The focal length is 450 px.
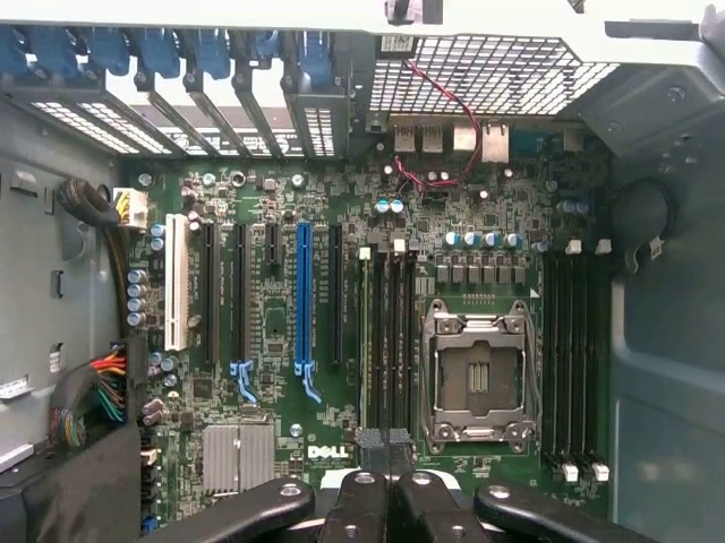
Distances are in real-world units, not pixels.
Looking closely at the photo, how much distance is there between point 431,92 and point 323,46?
0.261ft

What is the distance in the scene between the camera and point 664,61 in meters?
0.169

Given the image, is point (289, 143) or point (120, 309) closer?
point (289, 143)

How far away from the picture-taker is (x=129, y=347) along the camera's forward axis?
27.3 centimetres

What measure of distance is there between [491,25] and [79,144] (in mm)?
228

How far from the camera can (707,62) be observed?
0.560 ft

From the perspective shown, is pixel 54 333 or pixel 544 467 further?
pixel 544 467

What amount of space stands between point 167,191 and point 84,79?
11.5cm

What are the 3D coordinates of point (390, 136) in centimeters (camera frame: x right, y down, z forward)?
(1.9, -9.3, 29.4)

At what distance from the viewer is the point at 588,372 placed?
0.996 feet

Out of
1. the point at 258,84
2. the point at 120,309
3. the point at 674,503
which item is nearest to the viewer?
the point at 258,84

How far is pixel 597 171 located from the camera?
0.307m

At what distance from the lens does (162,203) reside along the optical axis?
11.68 inches

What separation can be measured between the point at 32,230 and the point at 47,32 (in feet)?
0.310

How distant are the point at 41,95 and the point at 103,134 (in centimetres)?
5.2

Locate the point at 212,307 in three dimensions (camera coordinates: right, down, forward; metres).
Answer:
(-0.097, 0.020, 0.289)

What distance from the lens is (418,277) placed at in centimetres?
30.2

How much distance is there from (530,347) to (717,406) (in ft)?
0.337

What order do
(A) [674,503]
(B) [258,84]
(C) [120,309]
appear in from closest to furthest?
1. (B) [258,84]
2. (A) [674,503]
3. (C) [120,309]

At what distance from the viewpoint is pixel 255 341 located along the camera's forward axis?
0.298 meters

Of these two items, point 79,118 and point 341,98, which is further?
point 79,118

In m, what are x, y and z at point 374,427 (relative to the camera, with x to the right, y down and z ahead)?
(0.009, 0.100, 0.297)

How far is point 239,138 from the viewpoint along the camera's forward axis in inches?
10.11
